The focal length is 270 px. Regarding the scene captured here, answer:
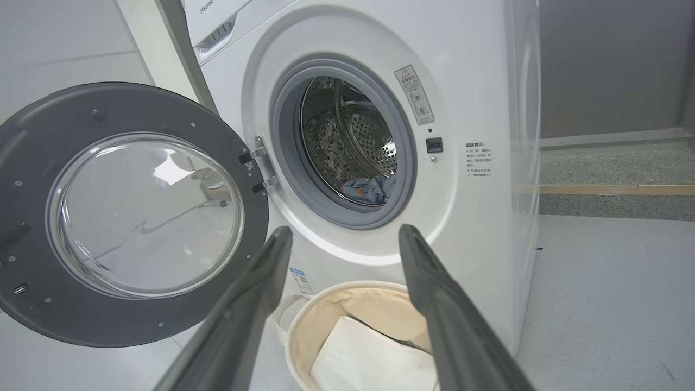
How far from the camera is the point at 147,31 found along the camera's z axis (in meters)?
1.869

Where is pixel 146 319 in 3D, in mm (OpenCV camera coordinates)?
(-372, 234, 488)

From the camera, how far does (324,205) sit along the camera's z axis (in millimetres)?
640

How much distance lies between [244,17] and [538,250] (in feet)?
3.157

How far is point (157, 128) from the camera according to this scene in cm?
48.3

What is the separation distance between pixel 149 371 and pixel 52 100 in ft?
2.612

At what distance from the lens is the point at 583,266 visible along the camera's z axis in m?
0.699

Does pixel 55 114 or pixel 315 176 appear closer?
pixel 55 114

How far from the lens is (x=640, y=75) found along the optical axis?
0.829 m

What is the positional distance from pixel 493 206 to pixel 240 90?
53.1cm

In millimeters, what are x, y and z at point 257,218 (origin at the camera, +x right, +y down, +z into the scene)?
(-211, 58, 637)

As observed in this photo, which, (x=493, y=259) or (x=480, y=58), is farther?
(x=493, y=259)

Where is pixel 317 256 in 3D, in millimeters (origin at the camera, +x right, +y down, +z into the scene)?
(-72, 161, 693)

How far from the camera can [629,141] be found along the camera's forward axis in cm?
91.6

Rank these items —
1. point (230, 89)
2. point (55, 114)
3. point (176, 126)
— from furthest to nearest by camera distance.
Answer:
1. point (230, 89)
2. point (176, 126)
3. point (55, 114)

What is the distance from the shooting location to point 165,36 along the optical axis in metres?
1.878

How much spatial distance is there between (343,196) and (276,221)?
208 mm

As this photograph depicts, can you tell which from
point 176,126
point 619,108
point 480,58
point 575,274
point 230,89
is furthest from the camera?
point 619,108

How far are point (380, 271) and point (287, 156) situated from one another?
0.331 meters

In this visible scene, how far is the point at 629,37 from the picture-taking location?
801 millimetres

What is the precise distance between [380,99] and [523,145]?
0.775 ft

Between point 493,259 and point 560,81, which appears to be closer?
point 493,259

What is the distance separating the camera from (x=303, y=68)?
47.0cm
